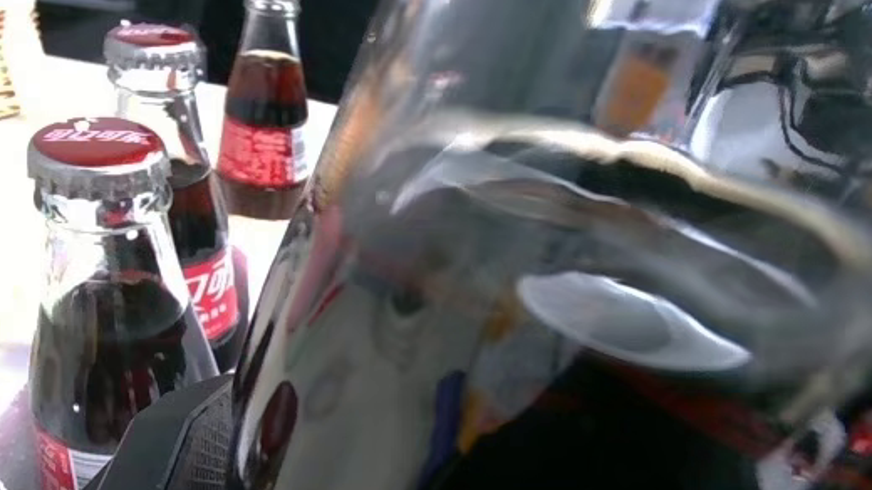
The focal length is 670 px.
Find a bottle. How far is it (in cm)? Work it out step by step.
Location: (118, 339)
Opposite edges: (38, 316), (194, 315)
Size in pixels = sqrt((194 - 38)**2 + (316 - 315)**2) = 156 px
Real size ~ 3.8 cm
Depth = focal length * real size / size in pixels = 670 * 3.8 / 156 = 16.3 cm
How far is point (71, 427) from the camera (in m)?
0.171
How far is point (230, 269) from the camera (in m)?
0.263
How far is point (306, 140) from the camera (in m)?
0.401
